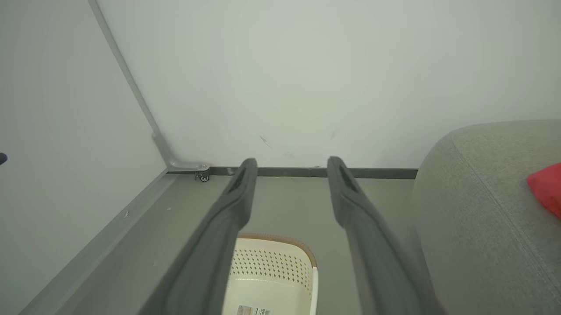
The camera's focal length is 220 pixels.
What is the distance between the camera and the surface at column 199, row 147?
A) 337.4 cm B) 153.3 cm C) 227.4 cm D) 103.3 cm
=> D
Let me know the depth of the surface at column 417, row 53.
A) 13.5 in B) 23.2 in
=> B
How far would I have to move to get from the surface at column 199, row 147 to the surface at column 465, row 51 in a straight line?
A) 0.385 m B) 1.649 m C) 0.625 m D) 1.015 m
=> D
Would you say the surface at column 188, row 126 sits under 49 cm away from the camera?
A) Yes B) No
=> B
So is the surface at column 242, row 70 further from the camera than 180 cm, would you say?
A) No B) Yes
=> A
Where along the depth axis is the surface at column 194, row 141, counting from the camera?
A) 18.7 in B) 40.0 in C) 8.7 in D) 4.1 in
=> B
